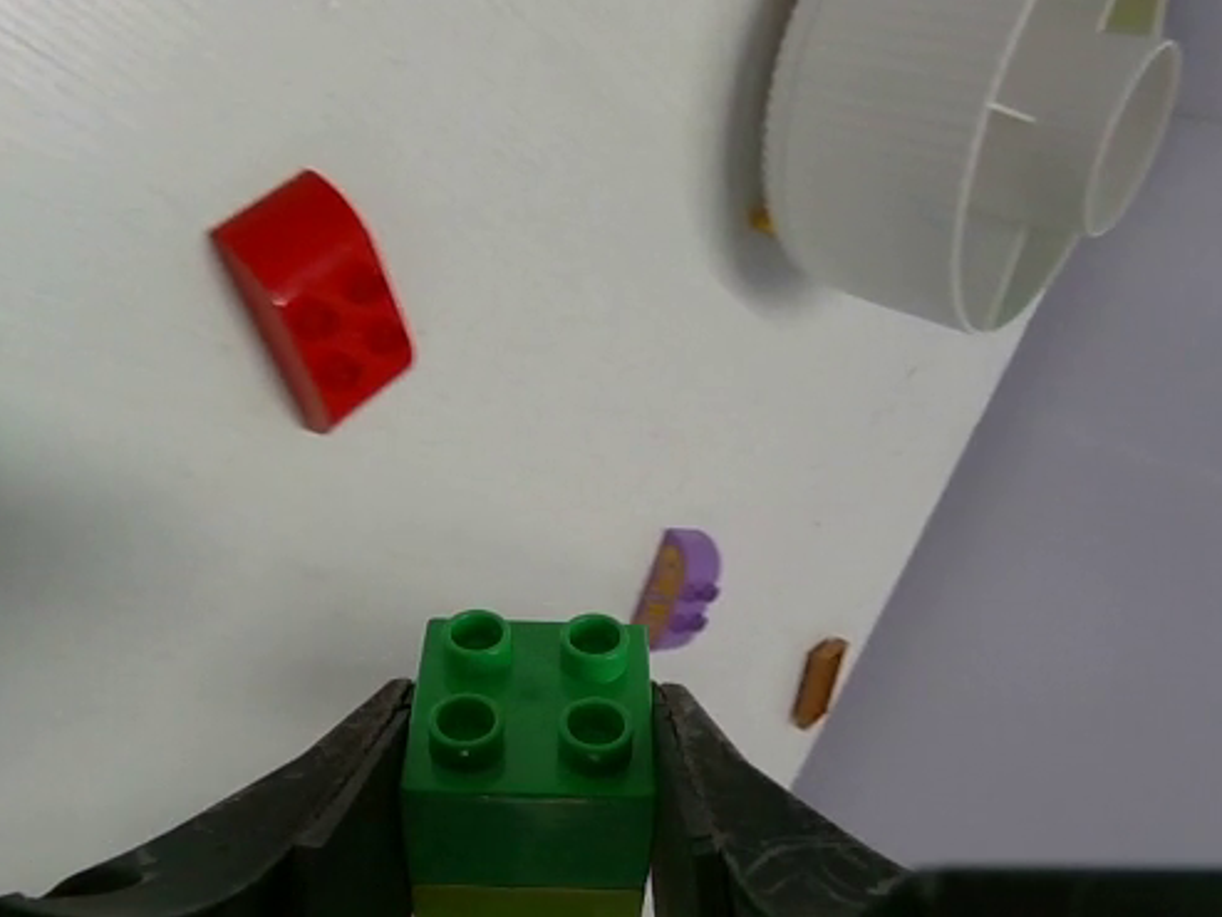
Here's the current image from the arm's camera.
If the green lego seen at (531, 764) gets picked up only if it is not closer to the camera than the red lego seen at (301, 256), does the green lego seen at (531, 764) get picked up? Answer: No.
To make the green lego seen at (531, 764) as far from the camera as the red lego seen at (301, 256), which way would the green lego seen at (531, 764) need to move, away from the camera or toward the camera? Answer: Away from the camera.
A curtain drawn across the picture starting from the left side would cover which first, the green lego seen at (531, 764) or the red lego seen at (301, 256)? Answer: The red lego.
Which way should the red lego seen at (301, 256) slide to reach the nearer side edge of the photo, left or right? Answer: Left.
